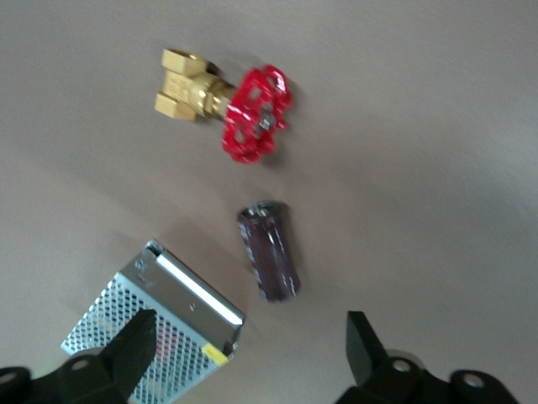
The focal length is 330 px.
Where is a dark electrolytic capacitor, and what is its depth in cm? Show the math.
Position in the image: (261, 220)
Opposite edges: (258, 202), (278, 299)
Span in the image = sqrt((278 - 258)^2 + (299 - 202)^2) = 99 px
Real span: about 6.6 cm
Distance = focal length * real span / span in the image = 330 * 6.6 / 99 = 22.0 cm
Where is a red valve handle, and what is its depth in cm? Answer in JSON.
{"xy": [258, 104], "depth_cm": 15.5}
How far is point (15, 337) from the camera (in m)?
0.333
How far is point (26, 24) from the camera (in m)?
0.203
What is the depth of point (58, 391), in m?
0.097
